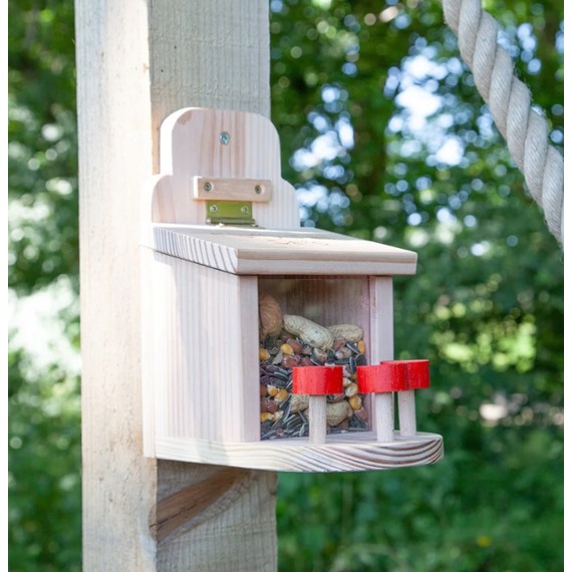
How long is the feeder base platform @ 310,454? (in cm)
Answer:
21 cm
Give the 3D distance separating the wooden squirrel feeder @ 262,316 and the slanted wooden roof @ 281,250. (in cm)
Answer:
6 cm
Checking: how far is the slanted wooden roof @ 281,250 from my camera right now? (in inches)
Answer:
46 in
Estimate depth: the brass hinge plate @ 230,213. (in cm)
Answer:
127 cm
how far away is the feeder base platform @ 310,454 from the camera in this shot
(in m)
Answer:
1.11 m
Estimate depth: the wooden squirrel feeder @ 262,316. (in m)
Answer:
1.21 m
